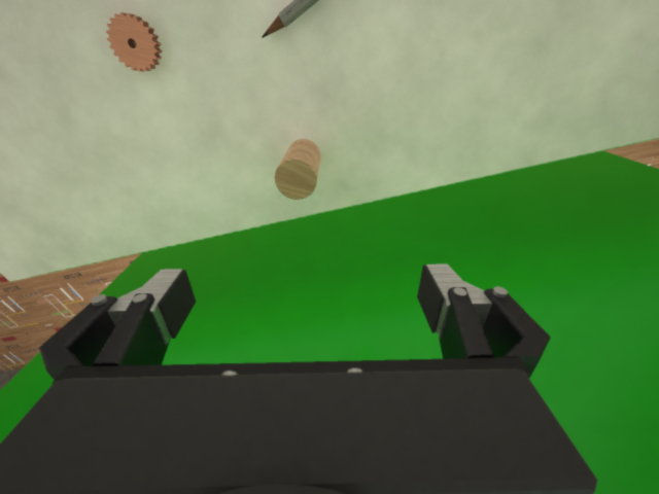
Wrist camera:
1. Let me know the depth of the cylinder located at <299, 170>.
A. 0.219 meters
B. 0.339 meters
A. 0.219 meters
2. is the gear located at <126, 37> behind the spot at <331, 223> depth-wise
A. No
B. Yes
A. No
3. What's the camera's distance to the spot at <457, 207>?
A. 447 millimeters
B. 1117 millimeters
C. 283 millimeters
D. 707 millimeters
A. 447 millimeters
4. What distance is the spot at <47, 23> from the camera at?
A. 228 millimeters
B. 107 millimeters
A. 228 millimeters
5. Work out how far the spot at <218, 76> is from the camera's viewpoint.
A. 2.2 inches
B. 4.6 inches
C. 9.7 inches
C. 9.7 inches
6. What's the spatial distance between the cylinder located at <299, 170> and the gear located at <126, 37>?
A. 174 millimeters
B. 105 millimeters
A. 174 millimeters
